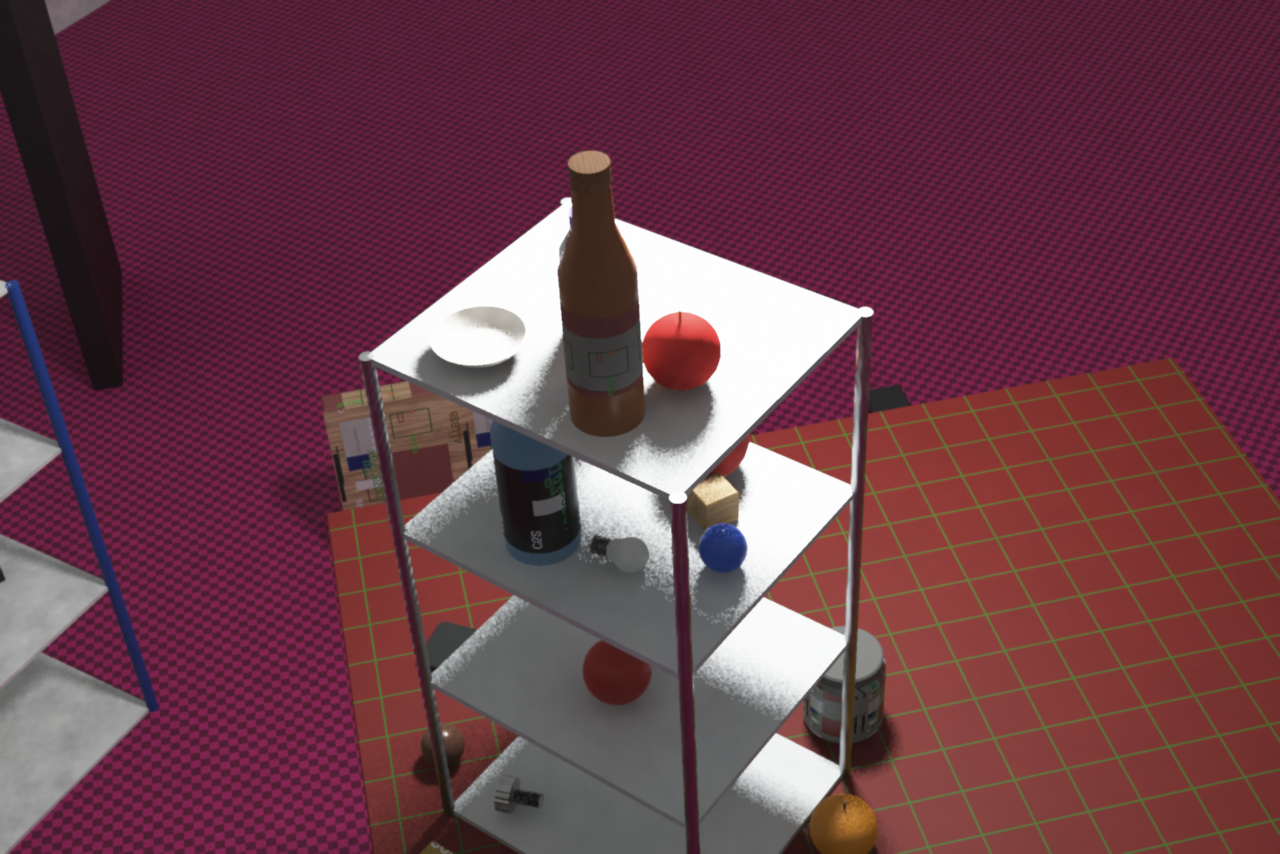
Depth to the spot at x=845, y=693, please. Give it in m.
The camera is 1.81 m from the spot at x=845, y=693.
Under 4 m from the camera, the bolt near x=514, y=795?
Yes
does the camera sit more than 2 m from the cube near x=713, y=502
No
